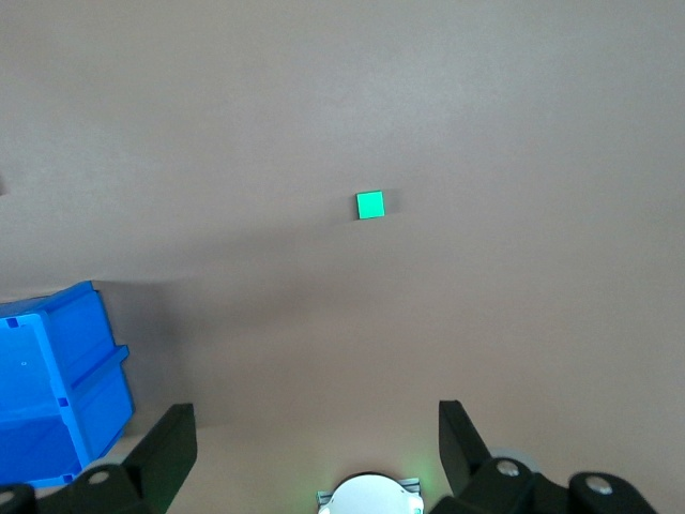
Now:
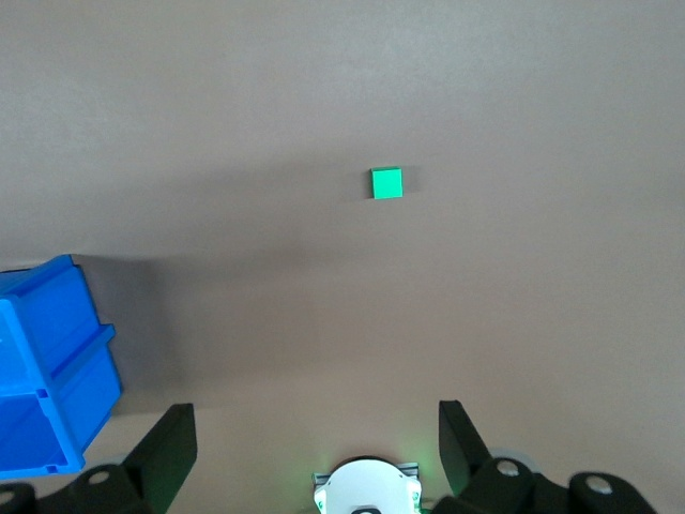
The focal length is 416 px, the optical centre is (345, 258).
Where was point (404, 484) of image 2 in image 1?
[405, 500]
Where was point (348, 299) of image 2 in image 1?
[342, 314]
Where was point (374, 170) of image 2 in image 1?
[358, 194]
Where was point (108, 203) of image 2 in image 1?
[126, 233]
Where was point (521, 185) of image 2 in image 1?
[493, 202]
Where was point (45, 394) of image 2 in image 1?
[66, 403]
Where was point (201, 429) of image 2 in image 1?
[208, 448]
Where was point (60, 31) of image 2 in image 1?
[91, 90]
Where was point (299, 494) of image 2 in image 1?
[304, 513]
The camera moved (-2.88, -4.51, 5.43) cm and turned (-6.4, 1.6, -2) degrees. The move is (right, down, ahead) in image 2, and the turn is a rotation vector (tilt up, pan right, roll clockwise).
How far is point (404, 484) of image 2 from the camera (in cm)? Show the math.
In image 1: (405, 500)
Lens distortion: small
With the camera's turn undone = (405, 500) rotated by (6.4, -1.6, 2) degrees = (383, 442)
Parallax in y = 442 - 484 = -42 px
Pixels from centre = 442 - 258 = 184 px
Depth = (focal length · move down - pixels from centre · move ahead) / parallax = (416 · (-4.51) - 184 · 5.43) / (-42) = (-1876.16 - 999.12) / (-42) = -2875.28 / (-42) = 68.5 cm
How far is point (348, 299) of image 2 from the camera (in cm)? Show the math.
In image 1: (342, 314)
Lens distortion: small
With the camera's turn undone = (342, 314) rotated by (6.4, -1.6, 2) degrees = (329, 267)
Parallax in y = 267 - 299 = -32 px
Pixels from centre = 267 - 258 = 9 px
Depth = (focal length · move down - pixels from centre · move ahead) / parallax = (416 · (-4.51) - 9 · 5.43) / (-32) = (-1876.16 - 48.87) / (-32) = -1925.03 / (-32) = 60.2 cm
